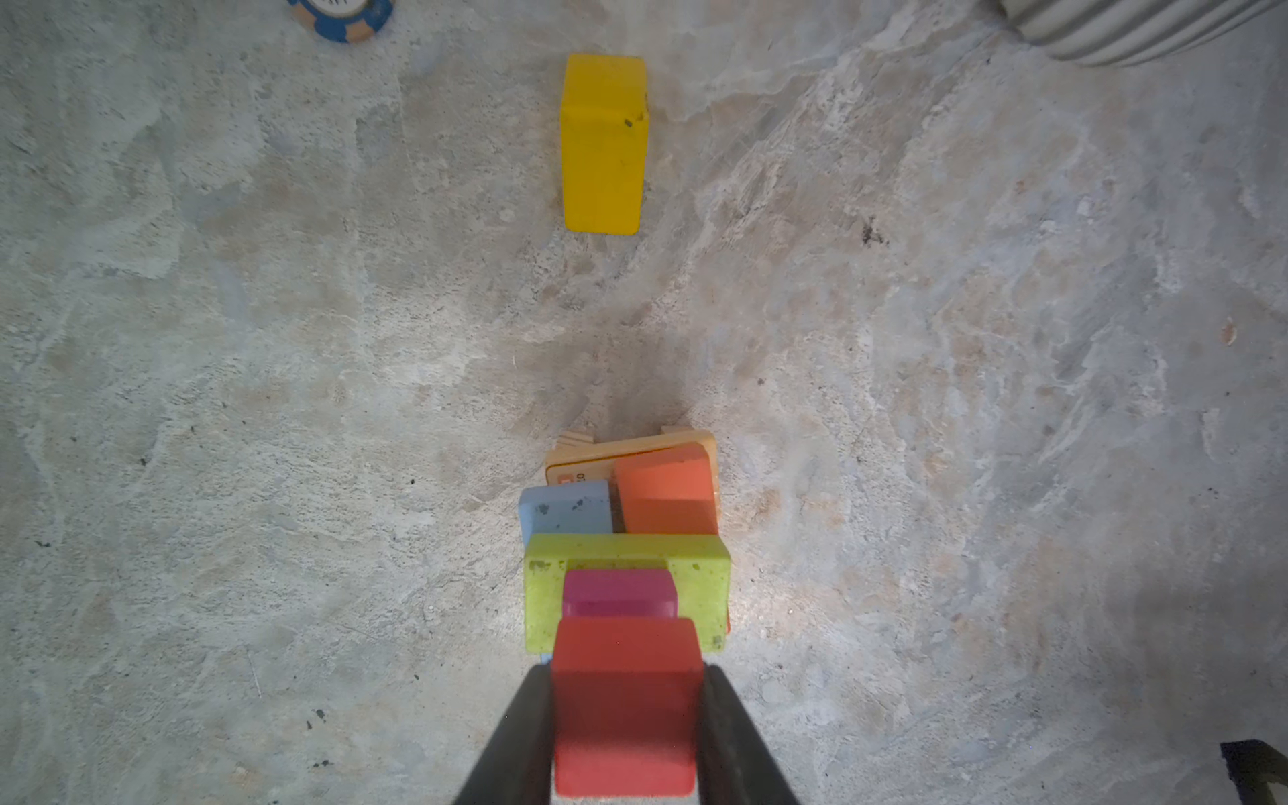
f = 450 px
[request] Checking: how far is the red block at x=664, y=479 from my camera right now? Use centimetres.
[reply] The depth is 14.1 centimetres.
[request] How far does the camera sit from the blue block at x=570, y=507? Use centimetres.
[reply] It's 14.2 centimetres away.
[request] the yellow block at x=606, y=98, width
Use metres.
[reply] Best guess: 0.029 metres.
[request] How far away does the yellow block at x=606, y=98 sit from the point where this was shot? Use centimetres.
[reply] 15.1 centimetres or so.
